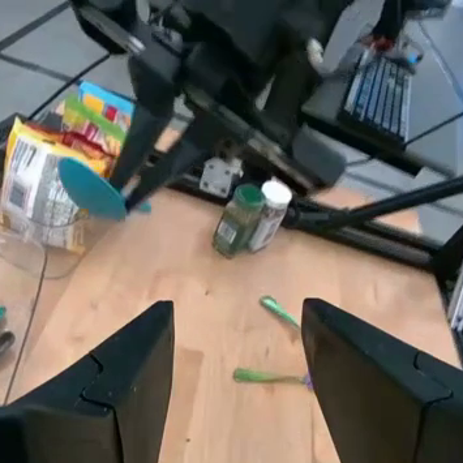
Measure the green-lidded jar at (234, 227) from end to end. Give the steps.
Actual size ≈ 11.2 cm
Edges: (222, 254), (255, 186)
Apparent size = √((255 − 222)² + (254 − 186)²) = 76 px
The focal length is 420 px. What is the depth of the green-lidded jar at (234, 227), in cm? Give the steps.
Distance from the camera = focal length × actual size ÷ apparent size = 420 × 11.2 ÷ 76 = 61.9 cm
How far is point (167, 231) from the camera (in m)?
0.646
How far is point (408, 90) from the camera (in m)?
1.067
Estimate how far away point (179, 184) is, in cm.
71.1
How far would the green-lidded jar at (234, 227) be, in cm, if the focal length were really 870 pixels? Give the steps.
Distance from the camera = focal length × actual size ÷ apparent size = 870 × 11.2 ÷ 76 = 128.2 cm
